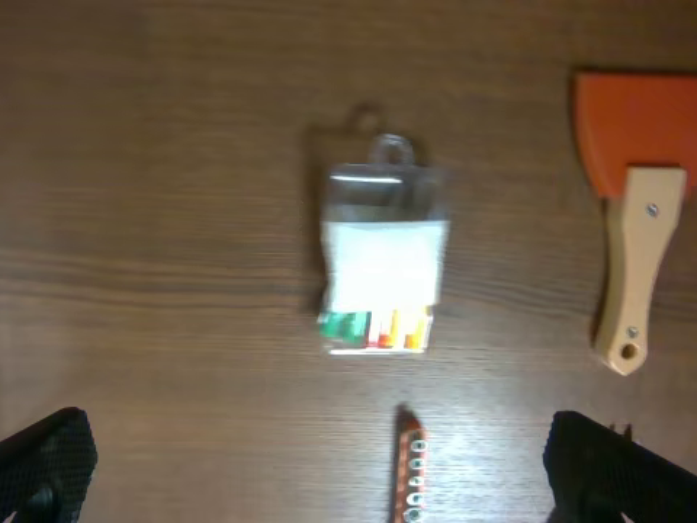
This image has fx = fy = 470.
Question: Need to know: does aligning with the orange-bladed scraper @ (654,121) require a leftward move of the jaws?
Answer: No

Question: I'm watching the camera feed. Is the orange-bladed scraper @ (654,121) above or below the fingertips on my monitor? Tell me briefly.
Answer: In the image, the orange-bladed scraper @ (654,121) is above the fingertips.

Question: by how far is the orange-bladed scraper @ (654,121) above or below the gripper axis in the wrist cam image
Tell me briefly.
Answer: 1.2 inches up in the tool frame.

